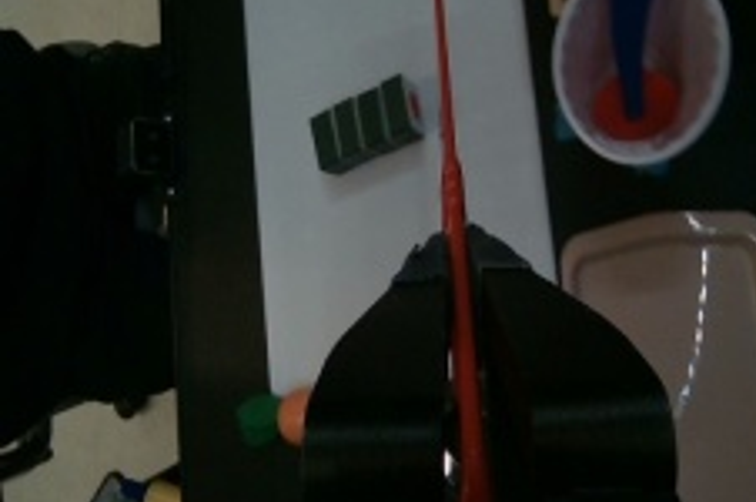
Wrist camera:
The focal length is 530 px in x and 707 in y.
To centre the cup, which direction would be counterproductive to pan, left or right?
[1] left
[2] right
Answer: 1
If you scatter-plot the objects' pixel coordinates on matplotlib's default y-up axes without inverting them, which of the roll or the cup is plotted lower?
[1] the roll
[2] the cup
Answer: 2
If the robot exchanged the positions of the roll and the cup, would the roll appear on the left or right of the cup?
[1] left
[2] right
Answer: 2
